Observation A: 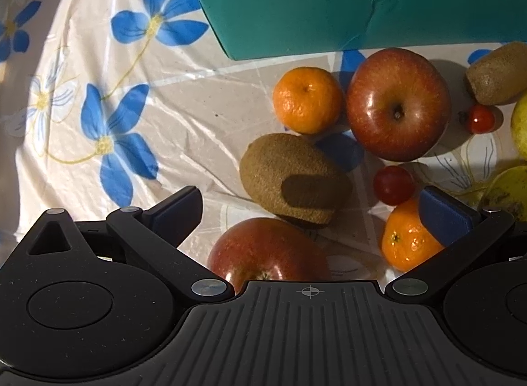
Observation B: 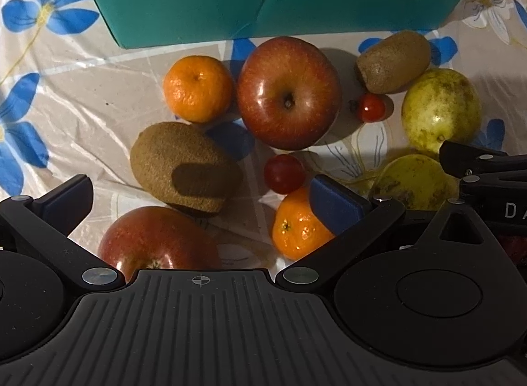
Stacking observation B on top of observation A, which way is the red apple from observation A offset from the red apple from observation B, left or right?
right
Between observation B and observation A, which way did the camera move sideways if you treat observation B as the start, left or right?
left
